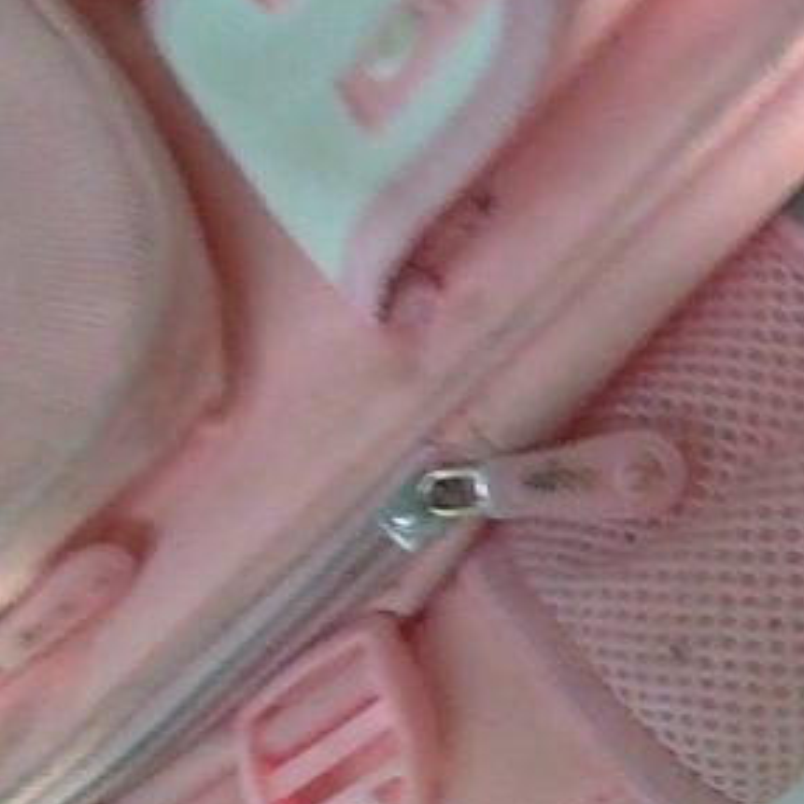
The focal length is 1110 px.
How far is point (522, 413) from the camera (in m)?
0.170
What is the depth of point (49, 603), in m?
0.196
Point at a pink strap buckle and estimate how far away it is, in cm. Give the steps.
Location: (340, 735)
Edge pixels: (248, 803), (433, 710)
Apparent size = sqrt((433 - 248)**2 + (803 - 710)**2) = 207 px
True size ~ 3.4 cm
Depth = focal length * true size / apparent size = 1110 * 3.4 / 207 = 18.2 cm
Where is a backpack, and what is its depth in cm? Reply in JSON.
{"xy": [331, 396], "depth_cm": 18.6}
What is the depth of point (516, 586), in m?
0.173
